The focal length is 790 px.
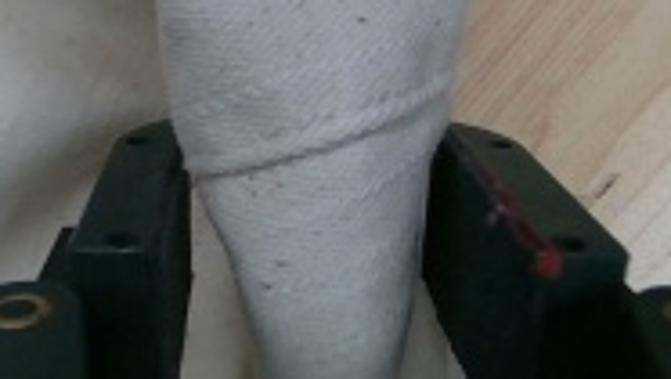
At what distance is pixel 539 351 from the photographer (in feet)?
0.254

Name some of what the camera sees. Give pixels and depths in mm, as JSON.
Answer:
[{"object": "white hat", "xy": [319, 124], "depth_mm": 85}]

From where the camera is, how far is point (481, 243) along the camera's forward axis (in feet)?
0.291

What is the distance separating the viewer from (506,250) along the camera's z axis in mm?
82

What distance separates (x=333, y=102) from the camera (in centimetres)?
8.6

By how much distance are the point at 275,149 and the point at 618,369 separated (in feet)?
0.129

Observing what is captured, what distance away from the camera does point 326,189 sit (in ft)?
0.285

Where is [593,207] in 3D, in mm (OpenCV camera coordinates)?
(63, 4, 206)

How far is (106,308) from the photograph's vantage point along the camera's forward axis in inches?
2.94

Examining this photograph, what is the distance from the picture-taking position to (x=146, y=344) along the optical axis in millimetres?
76

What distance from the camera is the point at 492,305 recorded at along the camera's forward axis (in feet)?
0.280

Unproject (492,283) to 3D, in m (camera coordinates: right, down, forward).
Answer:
(0.016, 0.010, 0.086)
